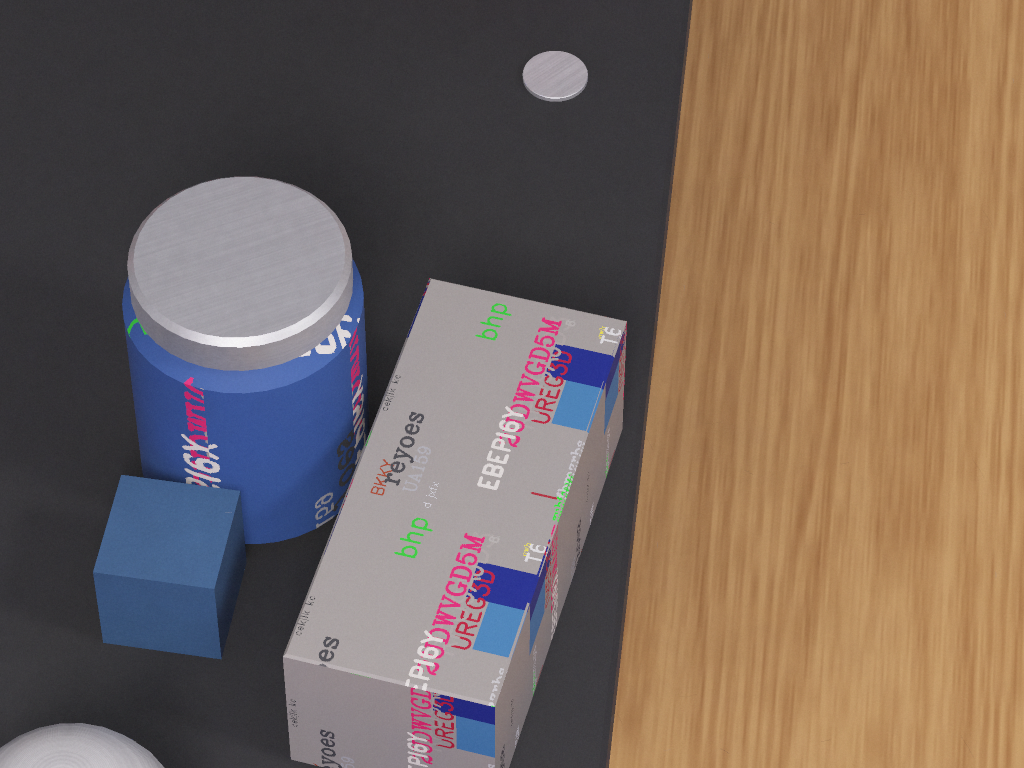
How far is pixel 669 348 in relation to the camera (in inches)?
84.98

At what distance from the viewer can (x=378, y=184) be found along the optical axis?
4.197 feet

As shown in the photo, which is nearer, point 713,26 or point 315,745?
point 315,745

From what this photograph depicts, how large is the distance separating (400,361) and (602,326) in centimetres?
6.4

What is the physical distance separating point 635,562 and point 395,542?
955mm

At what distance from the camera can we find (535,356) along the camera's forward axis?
45.70 inches

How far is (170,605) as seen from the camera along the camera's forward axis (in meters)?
1.14

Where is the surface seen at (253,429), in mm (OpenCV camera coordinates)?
(-77, 14, 1133)

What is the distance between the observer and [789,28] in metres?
2.32

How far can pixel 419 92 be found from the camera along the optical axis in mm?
1306

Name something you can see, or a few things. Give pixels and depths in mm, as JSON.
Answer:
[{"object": "coin", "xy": [555, 76], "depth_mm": 1308}, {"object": "jar", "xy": [249, 350], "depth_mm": 1108}]

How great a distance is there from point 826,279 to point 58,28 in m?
0.93

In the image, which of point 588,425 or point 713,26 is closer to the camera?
point 588,425

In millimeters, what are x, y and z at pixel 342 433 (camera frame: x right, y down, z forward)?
(-52, 15, 1158)

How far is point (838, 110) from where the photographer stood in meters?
2.27

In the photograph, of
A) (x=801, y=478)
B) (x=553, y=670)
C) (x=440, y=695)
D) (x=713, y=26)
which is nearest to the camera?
(x=440, y=695)

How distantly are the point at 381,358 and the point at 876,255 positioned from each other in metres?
1.00

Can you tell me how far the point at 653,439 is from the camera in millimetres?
2118
